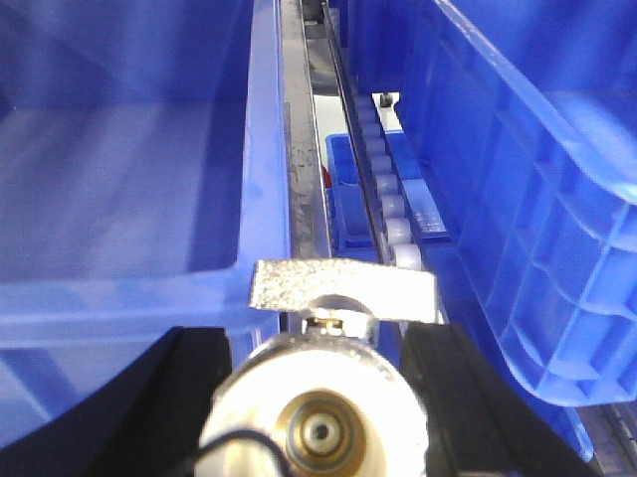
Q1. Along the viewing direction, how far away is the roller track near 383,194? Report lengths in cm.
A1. Around 49.6 centimetres.

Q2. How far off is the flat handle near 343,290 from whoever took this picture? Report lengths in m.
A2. Roughly 0.122 metres from the viewpoint.

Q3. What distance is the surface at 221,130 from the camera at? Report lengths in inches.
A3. The camera is 21.6 inches from the surface at 221,130.

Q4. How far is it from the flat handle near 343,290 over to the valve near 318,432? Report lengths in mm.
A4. ~40 millimetres

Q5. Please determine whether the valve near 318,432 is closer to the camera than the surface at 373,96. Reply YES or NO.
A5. YES

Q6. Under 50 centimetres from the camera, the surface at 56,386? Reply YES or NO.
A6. YES

